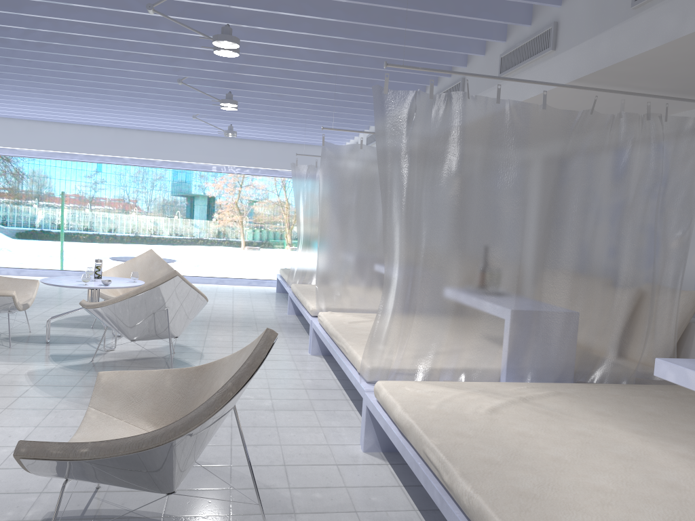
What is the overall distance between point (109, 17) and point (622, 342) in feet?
13.0

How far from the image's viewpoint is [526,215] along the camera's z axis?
125 inches

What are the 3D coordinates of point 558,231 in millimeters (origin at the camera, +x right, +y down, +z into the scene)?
(1150, -157, 3285)

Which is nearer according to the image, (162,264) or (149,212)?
(162,264)

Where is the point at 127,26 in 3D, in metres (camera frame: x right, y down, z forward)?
(-1.56, -1.66, 4.27)

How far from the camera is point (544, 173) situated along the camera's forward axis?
3231mm

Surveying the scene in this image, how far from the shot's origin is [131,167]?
11.3 metres

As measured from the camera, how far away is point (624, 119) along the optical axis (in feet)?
10.7

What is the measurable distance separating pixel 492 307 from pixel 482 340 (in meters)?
0.18

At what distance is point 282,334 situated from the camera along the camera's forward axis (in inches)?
240

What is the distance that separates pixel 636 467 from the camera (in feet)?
6.60

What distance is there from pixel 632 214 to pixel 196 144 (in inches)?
308

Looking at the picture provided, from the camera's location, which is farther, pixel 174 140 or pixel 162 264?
pixel 174 140

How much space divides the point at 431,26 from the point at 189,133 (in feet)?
21.7

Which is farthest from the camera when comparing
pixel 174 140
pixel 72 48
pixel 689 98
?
pixel 174 140

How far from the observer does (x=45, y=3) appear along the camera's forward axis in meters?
4.15

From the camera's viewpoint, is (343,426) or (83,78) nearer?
(343,426)

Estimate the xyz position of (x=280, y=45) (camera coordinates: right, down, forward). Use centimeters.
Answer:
(-50, -160, 448)

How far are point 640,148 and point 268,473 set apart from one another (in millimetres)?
2582

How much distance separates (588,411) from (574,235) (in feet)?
3.33

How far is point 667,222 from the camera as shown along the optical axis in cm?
343

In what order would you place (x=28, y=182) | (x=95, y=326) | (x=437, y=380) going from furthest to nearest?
(x=28, y=182), (x=95, y=326), (x=437, y=380)

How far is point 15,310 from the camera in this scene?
489 cm
